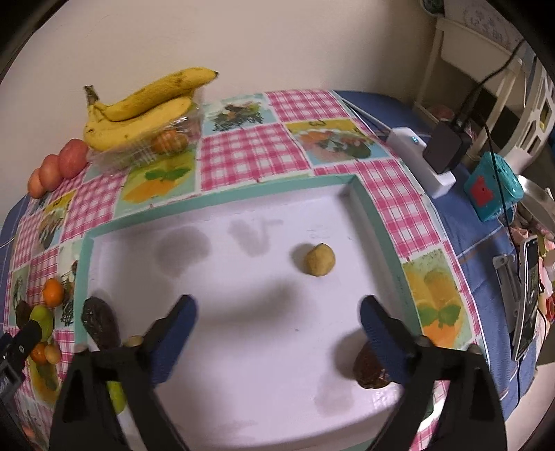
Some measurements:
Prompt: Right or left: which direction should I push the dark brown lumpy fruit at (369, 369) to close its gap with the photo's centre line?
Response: left

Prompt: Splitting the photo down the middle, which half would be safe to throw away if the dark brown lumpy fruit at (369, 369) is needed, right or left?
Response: left

